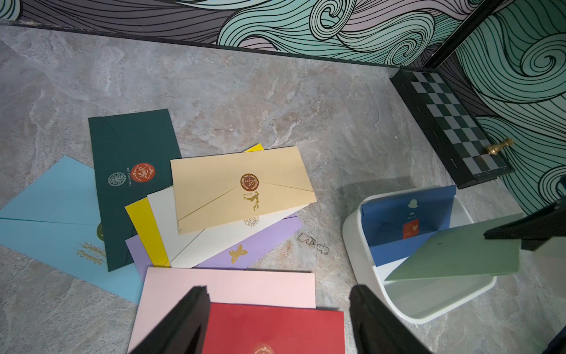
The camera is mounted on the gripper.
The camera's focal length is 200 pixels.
xyz of the round orange seal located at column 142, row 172 relative to the camera, in centimetres, axes x right, y up, z backward.
(-20.0, 1.0, -29.0)
